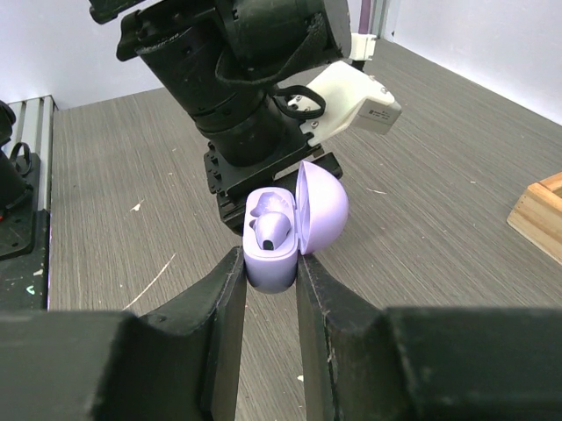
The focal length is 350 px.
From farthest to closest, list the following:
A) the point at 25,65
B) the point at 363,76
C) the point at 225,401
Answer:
the point at 25,65 > the point at 363,76 > the point at 225,401

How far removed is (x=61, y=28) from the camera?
583mm

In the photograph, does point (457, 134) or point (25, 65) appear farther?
point (25, 65)

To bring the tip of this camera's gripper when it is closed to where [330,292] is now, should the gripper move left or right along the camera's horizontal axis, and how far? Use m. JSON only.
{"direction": "right", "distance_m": 0.017}

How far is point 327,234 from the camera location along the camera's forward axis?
12.1cm

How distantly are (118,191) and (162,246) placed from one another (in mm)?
124

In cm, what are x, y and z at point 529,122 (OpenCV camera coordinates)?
(38.1, -13.9, 51.4)

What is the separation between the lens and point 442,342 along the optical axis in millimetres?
32

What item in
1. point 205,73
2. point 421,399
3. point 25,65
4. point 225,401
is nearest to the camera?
point 421,399

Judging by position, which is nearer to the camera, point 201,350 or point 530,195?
point 201,350

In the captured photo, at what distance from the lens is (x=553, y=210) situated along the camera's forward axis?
0.32 metres

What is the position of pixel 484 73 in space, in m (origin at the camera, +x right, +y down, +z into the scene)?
(0.377, -0.257, 0.619)

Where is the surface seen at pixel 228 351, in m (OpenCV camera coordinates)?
(-0.013, 0.036, 0.091)

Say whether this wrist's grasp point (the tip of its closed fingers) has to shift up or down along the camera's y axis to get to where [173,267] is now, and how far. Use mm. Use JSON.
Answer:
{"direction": "down", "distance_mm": 37}

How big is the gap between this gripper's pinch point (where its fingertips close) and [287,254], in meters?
0.03

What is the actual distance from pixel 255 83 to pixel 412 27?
27.78 inches

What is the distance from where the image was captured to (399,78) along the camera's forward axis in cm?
63.5

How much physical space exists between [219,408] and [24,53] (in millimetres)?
735

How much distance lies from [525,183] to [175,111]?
524 mm

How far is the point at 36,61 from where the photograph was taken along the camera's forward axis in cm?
60.0

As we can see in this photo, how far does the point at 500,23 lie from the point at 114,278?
69.6 cm

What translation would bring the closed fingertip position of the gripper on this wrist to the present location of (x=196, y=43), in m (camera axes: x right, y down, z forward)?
(-0.041, -0.111, 0.036)

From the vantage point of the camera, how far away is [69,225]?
0.40m

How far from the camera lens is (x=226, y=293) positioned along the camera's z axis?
0.10 meters

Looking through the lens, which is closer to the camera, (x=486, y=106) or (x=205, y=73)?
(x=205, y=73)

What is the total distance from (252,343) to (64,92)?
2.042 feet

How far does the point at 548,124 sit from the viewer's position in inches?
19.91
